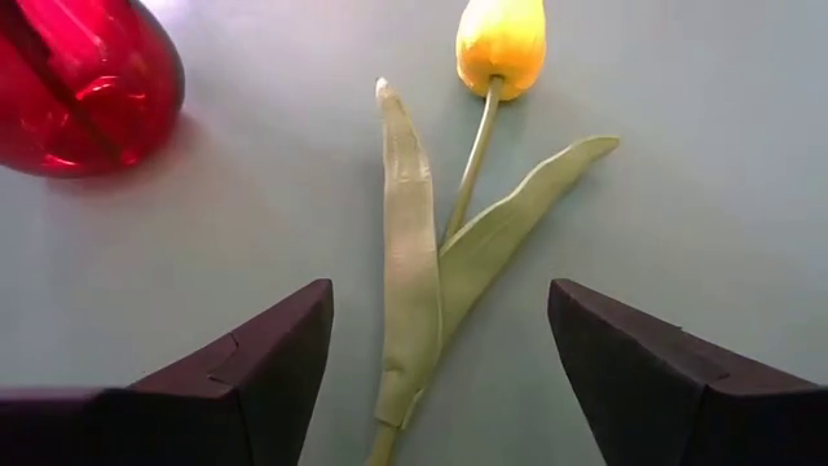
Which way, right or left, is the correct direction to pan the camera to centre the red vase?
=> left
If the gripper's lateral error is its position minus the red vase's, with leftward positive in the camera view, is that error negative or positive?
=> negative
